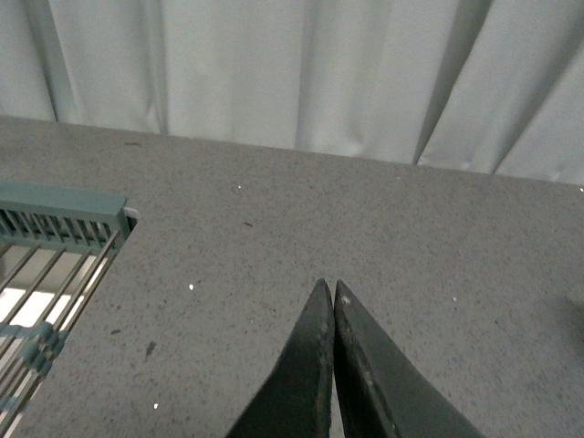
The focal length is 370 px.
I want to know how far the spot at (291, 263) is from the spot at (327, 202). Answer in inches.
Straight line: 4.8 in.
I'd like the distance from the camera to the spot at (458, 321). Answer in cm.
Its depth is about 36.3 cm.
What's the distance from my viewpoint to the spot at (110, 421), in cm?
27.2 cm or so.
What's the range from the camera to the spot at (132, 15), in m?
The camera is 0.481 m from the spot at (132, 15).
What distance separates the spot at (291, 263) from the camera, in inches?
Roughly 15.8 in.
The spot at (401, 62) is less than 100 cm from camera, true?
yep
